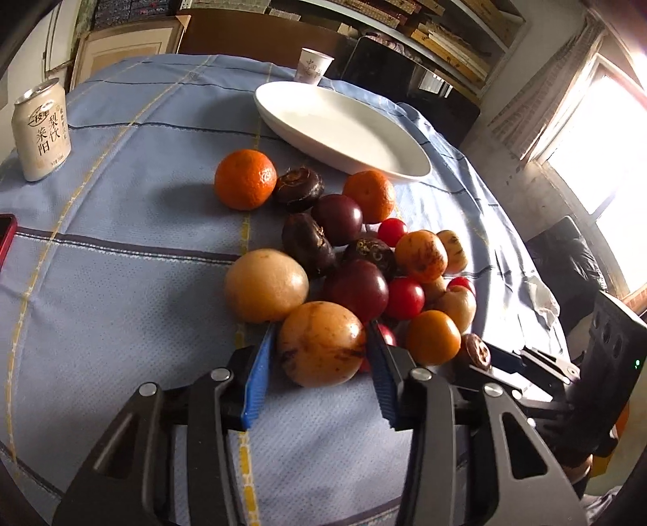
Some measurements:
How wide do my fingers need to spread to hold the speckled tan-orange fruit at (321, 343)?
Answer:
Approximately 0.041 m
Who is nearer to the camera, the paper cup at (313, 66) or the white oval plate at (343, 130)?
Answer:
The white oval plate
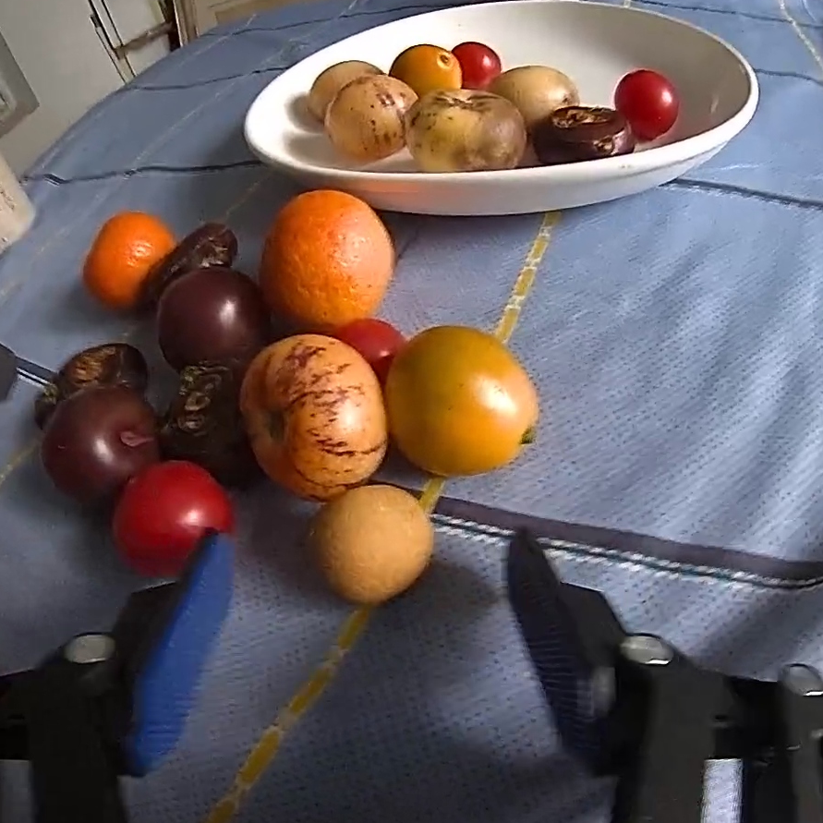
How wide do my fingers need to spread to hold the yellow fruit at (460, 398)?
Answer:
Approximately 0.036 m
Who is nearer to the camera, the white oval bowl at (720, 130) or the streaked orange fruit at (312, 416)?
Answer:
The streaked orange fruit
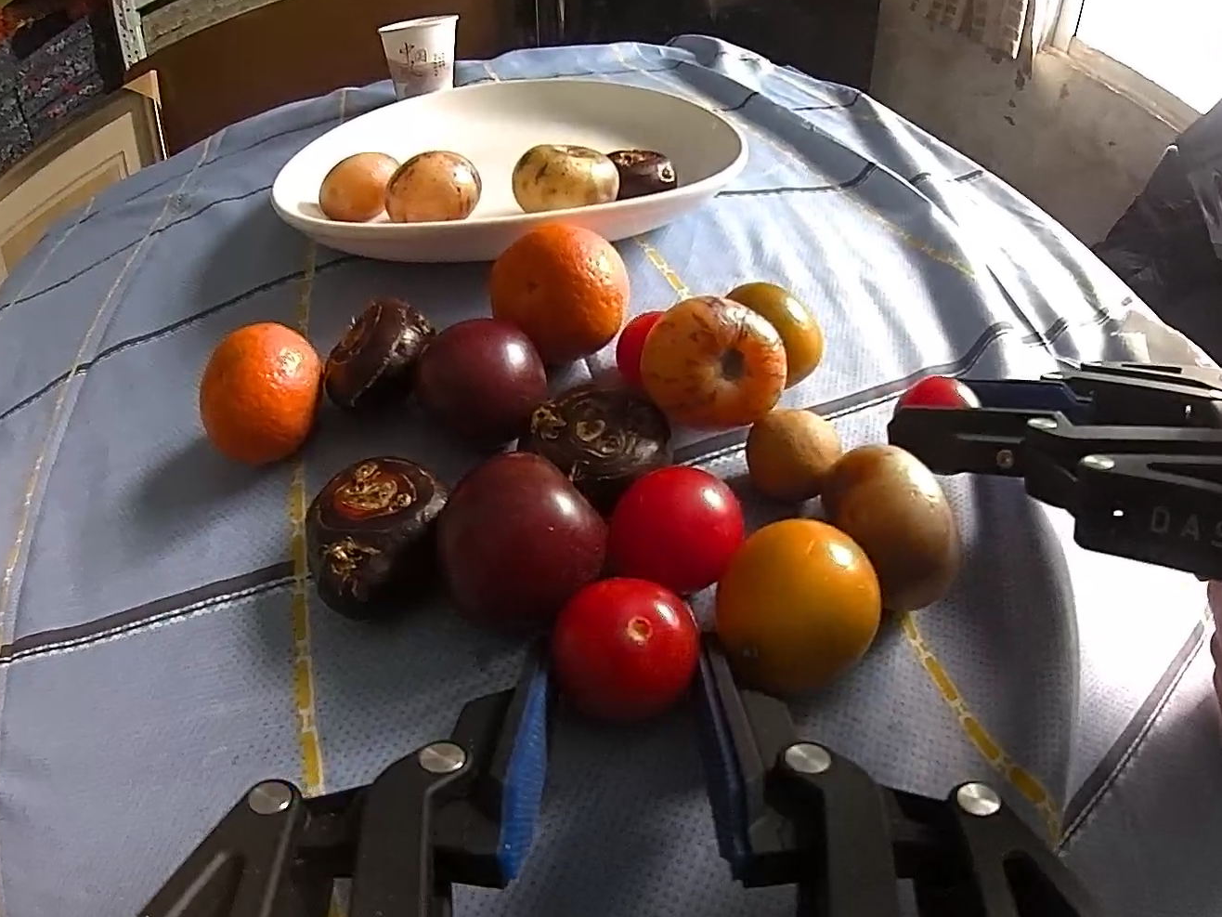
How wide do my fingers need to spread to hold the small red tomato at (626, 643)?
Answer:
Approximately 0.029 m
Who is nearer to the camera, the white oval dish at (501, 121) or the small red tomato at (626, 643)?
Answer:
The small red tomato
